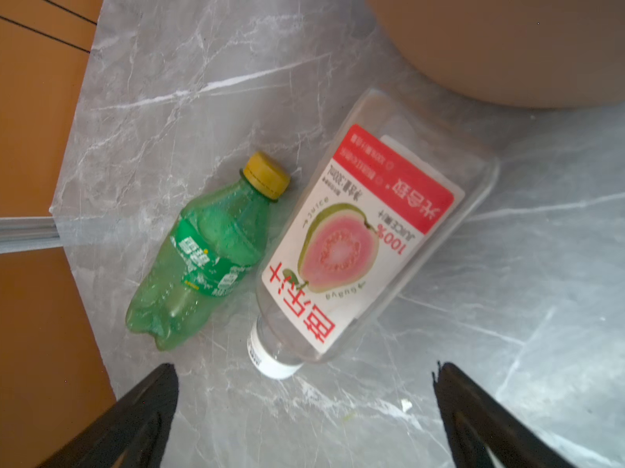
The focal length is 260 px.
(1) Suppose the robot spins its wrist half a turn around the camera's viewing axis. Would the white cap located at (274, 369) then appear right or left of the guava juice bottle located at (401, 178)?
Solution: Right
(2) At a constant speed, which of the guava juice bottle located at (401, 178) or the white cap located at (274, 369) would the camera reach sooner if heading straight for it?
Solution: The guava juice bottle
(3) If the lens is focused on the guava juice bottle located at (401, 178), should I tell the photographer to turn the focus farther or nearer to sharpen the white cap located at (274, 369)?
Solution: Farther
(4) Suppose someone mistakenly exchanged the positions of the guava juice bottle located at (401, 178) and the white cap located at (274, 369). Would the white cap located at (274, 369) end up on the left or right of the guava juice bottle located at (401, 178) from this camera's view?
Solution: Right
